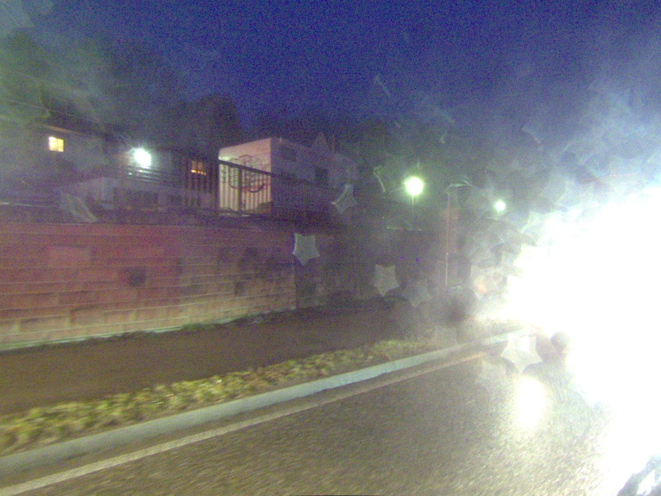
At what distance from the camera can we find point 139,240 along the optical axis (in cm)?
619

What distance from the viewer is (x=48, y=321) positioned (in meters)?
5.45

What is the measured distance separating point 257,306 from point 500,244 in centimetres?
2502

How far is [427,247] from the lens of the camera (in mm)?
16706

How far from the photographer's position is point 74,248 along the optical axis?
5640mm

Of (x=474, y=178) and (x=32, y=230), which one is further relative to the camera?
(x=474, y=178)

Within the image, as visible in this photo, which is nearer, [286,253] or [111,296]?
[111,296]

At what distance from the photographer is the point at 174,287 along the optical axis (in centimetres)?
646

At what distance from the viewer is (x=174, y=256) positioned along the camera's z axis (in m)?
6.48

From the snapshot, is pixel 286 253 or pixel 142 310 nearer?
pixel 142 310

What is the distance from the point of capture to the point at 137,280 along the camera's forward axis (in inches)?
239

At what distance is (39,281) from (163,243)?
5.30 ft

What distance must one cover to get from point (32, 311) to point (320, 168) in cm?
1006

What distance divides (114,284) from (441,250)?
28.4ft

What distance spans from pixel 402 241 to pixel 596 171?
1954cm

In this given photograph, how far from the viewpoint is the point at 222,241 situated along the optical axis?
7.30 m

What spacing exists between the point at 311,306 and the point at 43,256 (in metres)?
5.37

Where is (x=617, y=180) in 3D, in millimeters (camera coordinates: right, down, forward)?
(15621, -3534, 21947)

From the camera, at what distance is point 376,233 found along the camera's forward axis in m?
12.6

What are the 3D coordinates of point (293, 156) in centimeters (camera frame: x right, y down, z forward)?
(-116, -276, 1291)

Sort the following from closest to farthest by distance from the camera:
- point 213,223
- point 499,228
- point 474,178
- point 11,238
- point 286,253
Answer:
point 11,238, point 213,223, point 286,253, point 499,228, point 474,178

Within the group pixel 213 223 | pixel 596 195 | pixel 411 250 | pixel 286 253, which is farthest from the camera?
pixel 596 195

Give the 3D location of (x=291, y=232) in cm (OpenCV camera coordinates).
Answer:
(-86, -34, 908)
